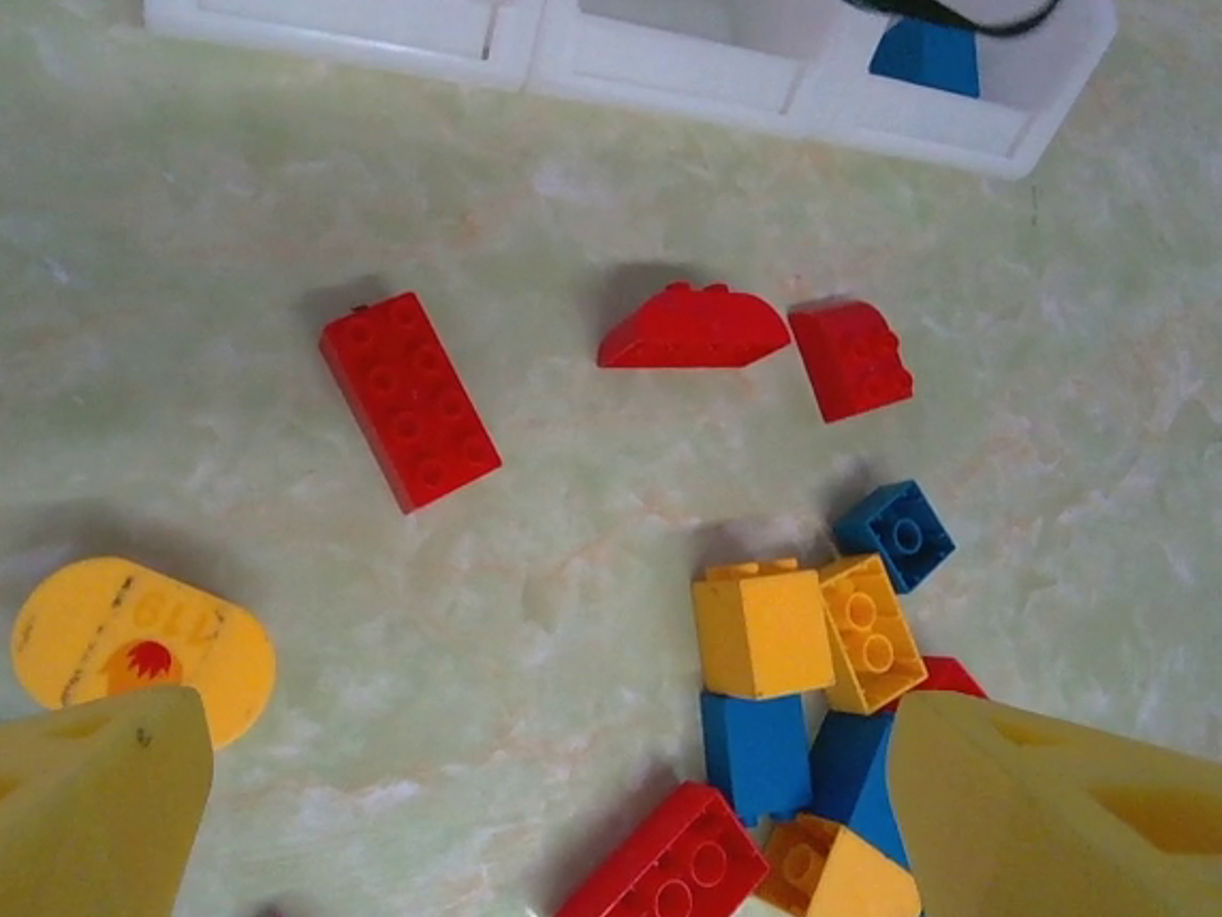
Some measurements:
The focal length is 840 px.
(1) If the blue brick at (923, 58) tows the red arched brick at (695, 330) behind it, which way is the pair heading in the image, right or left? Format: JSON
Solution: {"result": "right"}
(2) If you guide a person sharing the camera's view toward the smaller red brick at (851, 355) by clock directions, with 12 straight ahead, is it closer to 3 o'clock or 9 o'clock? Format: JSON
Solution: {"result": "3 o'clock"}
(3) Compared with the smaller red brick at (851, 355), does the blue brick at (923, 58) have more room between it and the photo's top edge? Format: JSON
Solution: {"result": "no"}
